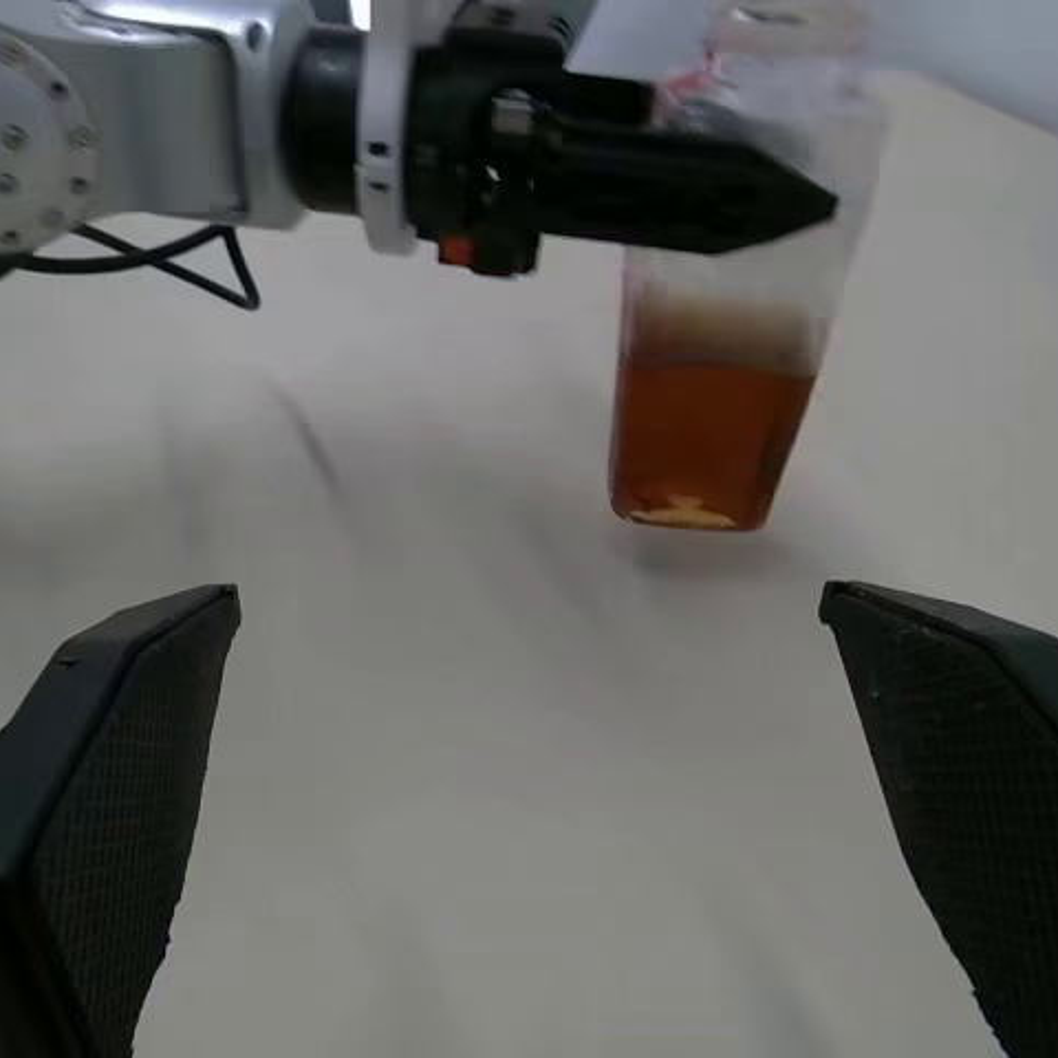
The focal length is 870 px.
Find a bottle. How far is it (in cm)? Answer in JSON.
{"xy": [724, 331], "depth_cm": 24.4}
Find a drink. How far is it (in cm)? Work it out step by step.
Pixel: (717, 375)
Edges: (618, 409), (798, 426)
Size in pixels = √((798 - 618)² + (426 - 409)²) = 181 px
Actual size ≈ 5.5 cm
Distance = focal length · actual size / size in pixels = 870 · 5.5 / 181 = 26.4 cm
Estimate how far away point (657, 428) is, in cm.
27.2
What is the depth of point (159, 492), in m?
0.341
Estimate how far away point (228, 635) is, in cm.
10.2
